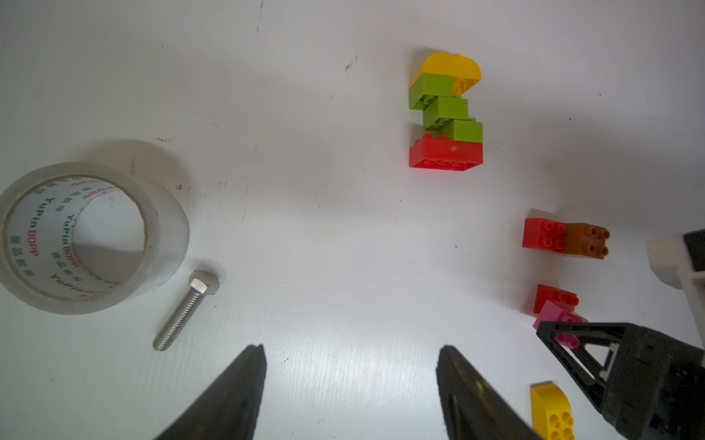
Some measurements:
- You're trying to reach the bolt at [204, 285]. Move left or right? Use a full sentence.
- Relative to my fingers, the bolt at [204, 285] is on my left.
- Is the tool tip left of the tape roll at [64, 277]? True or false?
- false
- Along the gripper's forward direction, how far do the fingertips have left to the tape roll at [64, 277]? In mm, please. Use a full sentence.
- Along the tool axis, the tape roll at [64, 277] sits beyond the tool tip by 80 millimetres.
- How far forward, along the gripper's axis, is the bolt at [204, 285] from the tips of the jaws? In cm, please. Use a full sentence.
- Along the tool axis, the bolt at [204, 285] sits beyond the tool tip by 9.1 centimetres.
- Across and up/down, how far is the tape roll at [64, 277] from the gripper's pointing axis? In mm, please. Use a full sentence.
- The alignment correction needed for the tape roll at [64, 277] in the tool frame is 210 millimetres to the left and 28 millimetres down.
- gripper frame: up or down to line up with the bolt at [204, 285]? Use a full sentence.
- For pointing at the bolt at [204, 285], the required vertical shift in gripper coordinates is down.
